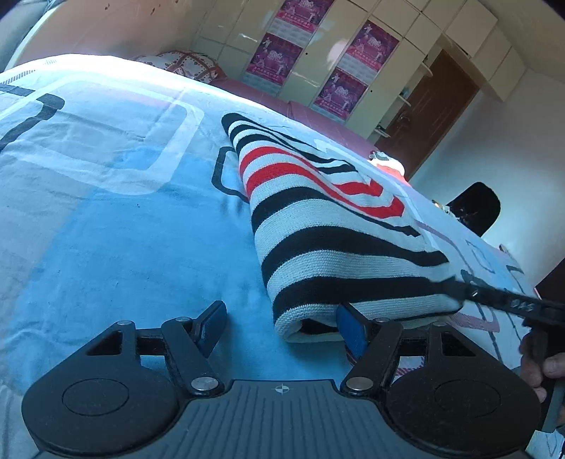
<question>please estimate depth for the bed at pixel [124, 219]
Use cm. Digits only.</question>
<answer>17.1</answer>
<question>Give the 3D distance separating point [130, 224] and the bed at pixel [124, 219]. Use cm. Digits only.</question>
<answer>0.8</answer>
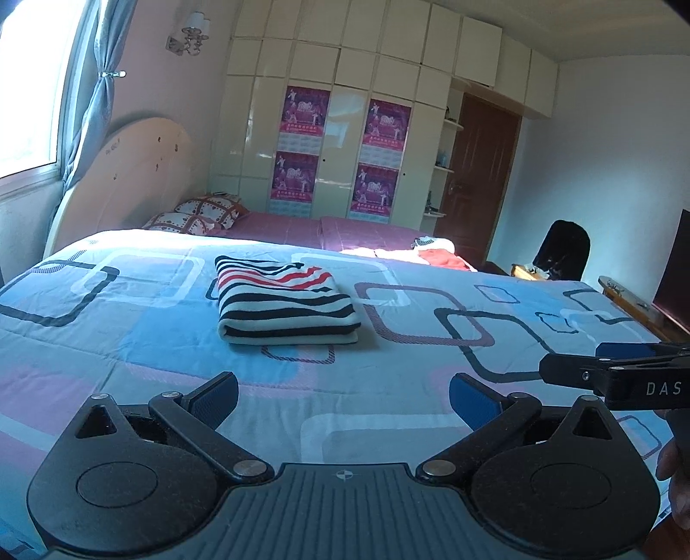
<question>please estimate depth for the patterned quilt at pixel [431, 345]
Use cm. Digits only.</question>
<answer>56.5</answer>
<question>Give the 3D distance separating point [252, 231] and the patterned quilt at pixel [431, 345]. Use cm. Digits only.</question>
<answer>169.1</answer>
